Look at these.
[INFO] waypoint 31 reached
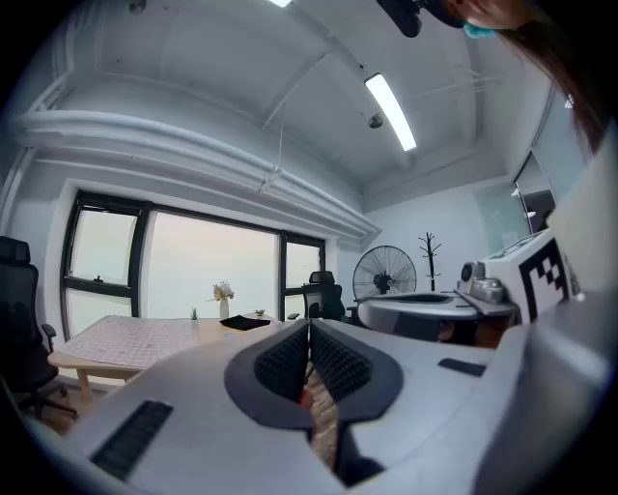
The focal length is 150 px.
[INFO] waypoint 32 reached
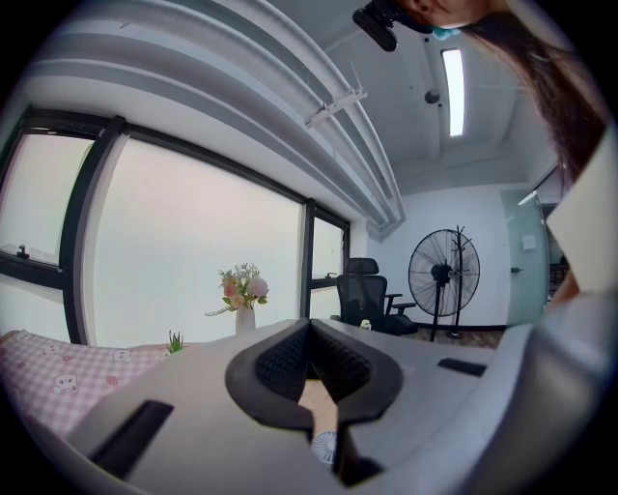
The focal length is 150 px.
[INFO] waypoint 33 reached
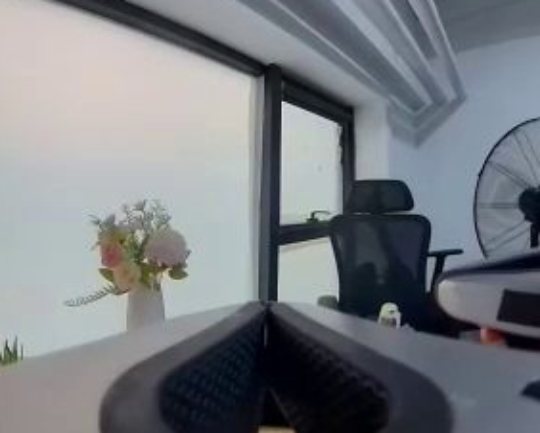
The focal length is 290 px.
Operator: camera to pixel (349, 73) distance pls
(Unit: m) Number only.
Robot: 1.48
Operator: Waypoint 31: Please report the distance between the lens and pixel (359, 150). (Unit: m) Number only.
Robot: 2.34
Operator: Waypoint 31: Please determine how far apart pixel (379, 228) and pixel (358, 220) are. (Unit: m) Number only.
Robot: 0.72
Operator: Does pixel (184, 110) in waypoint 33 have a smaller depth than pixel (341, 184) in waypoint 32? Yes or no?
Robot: Yes
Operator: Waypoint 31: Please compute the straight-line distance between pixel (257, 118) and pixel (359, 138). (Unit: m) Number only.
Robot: 1.65
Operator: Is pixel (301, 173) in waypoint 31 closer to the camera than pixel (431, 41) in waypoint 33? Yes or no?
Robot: No
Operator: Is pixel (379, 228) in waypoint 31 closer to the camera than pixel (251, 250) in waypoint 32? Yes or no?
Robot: No
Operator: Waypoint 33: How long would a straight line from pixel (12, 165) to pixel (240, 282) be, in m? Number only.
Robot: 1.07
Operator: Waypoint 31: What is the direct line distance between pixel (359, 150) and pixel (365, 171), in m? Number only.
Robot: 0.68
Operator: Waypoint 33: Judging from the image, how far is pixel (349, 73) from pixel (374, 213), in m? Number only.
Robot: 0.80
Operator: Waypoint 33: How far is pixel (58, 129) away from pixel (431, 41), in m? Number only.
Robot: 1.93
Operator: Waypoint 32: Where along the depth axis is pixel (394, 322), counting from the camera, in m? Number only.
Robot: 1.11
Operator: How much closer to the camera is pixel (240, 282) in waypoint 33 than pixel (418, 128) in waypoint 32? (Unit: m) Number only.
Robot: 0.24
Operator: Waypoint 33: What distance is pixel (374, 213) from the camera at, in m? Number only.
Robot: 1.45
